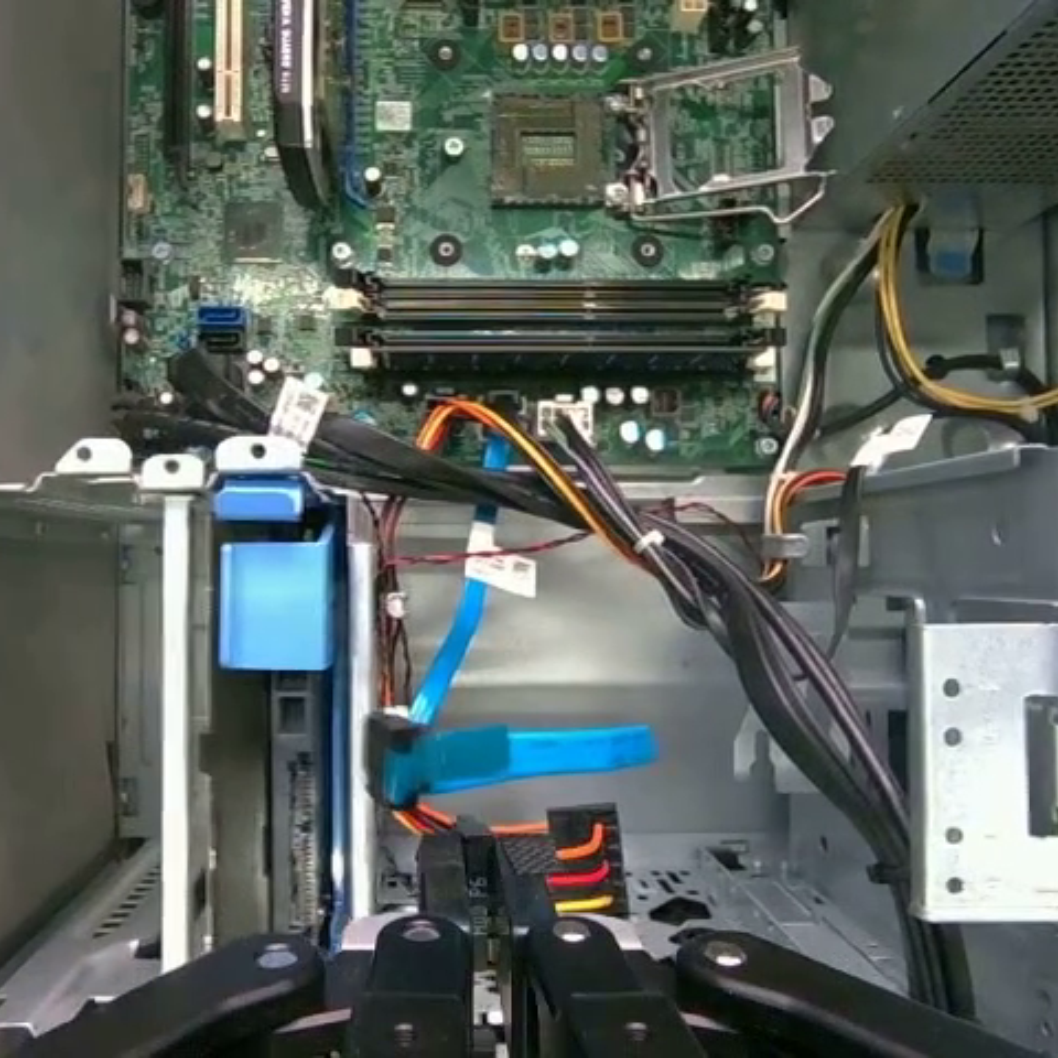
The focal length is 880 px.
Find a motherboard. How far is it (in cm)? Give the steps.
Pixel: (382, 192)
Edges: (124, 235), (779, 235)
Apparent span = 779 - 124 = 655 px
Actual span ~ 24.1 cm
Distance = focal length * actual span / apparent span = 880 * 24.1 / 655 = 32.4 cm
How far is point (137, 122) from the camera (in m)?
0.32
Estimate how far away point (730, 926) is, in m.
0.27
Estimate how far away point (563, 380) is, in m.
0.31
